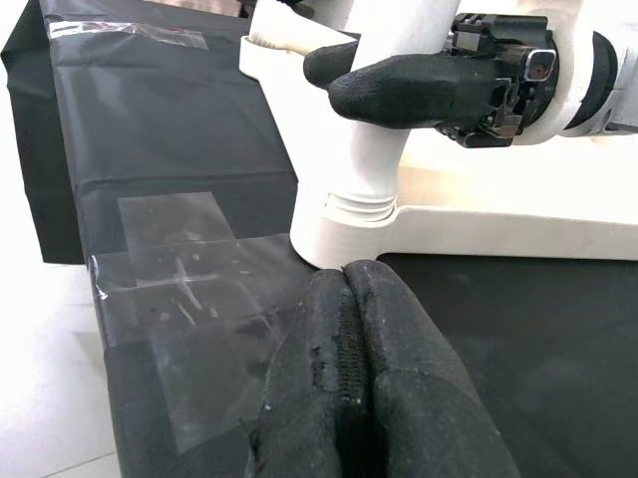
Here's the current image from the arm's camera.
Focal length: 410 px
Is the point at <363, 72> in front of the point at <242, 57>, as seen from the camera? (Y/N)
Y
What's the distance to the point at <594, 237> from the camera position in millimetres?
266 millimetres
depth of the point at <441, 376>
Use millimetres.
60 millimetres
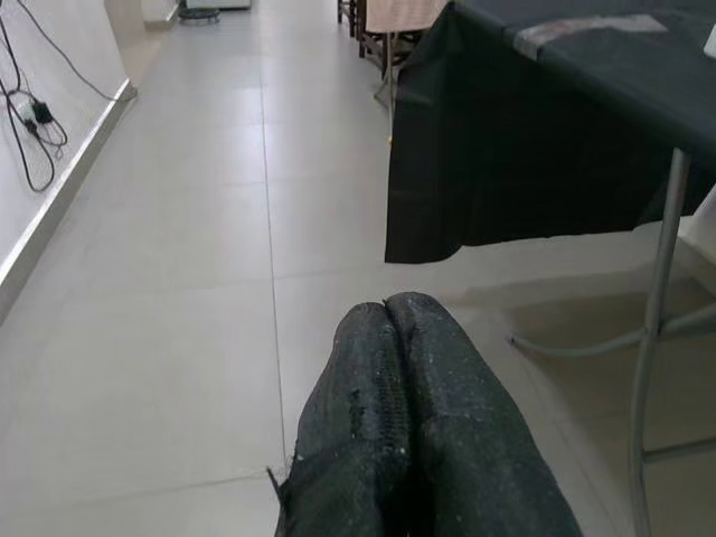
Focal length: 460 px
Is the point at <284, 282> in front of the point at <446, 394>, as seen from the camera? (Y/N)
N
What's the distance to the point at <406, 431> from the camera position in millimetres?
63 millimetres
depth of the point at <452, 418>
Use millimetres.
63 millimetres
